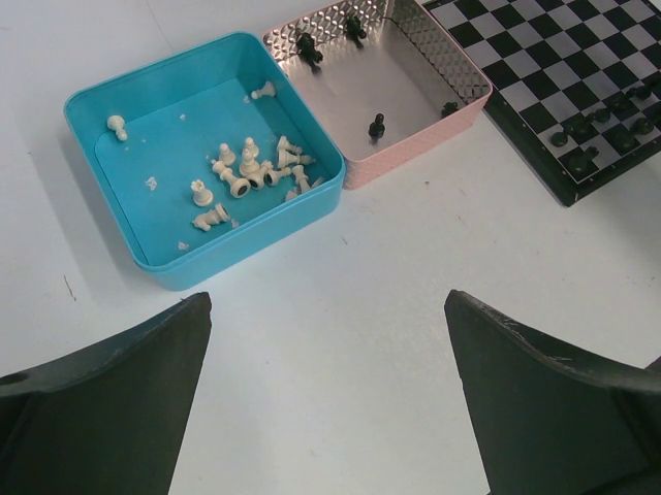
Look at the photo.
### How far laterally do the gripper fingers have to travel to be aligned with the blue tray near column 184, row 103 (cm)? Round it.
15 cm left

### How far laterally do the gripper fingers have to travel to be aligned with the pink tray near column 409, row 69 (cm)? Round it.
9 cm right

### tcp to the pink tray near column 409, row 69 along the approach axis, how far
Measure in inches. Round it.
about 14 in

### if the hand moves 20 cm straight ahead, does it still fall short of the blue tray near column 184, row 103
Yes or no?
yes

